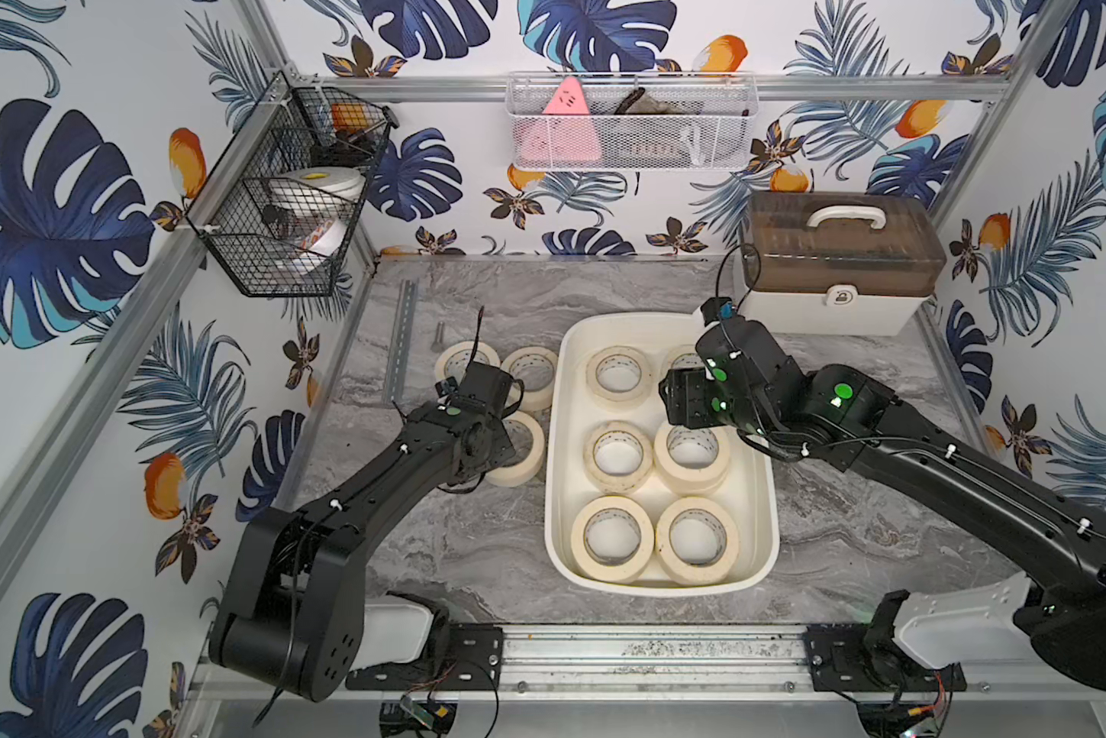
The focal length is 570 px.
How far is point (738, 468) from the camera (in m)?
0.928
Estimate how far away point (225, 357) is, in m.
0.824
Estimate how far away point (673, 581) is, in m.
0.782
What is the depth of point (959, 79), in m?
0.954
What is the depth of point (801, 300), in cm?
101.0
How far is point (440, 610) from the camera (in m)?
0.667
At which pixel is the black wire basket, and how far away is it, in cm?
(281, 205), 82.4 cm
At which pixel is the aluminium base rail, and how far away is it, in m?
(584, 660), 0.768 m
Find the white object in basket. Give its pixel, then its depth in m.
(306, 205), 0.822 m
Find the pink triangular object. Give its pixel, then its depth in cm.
(565, 133), 88.6 cm
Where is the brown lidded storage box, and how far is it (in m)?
(844, 263), 0.970 m
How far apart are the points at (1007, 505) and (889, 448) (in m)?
0.089
